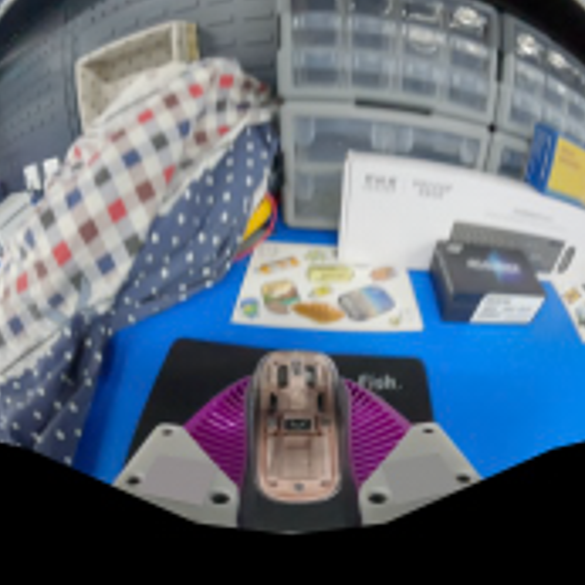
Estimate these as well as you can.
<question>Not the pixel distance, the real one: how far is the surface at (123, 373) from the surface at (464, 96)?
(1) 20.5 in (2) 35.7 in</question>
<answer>1</answer>
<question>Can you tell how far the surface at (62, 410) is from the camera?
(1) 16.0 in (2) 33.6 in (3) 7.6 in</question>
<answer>3</answer>
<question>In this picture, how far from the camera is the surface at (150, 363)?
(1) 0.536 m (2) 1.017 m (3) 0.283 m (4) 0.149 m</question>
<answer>3</answer>
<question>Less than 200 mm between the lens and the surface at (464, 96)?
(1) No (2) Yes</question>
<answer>1</answer>
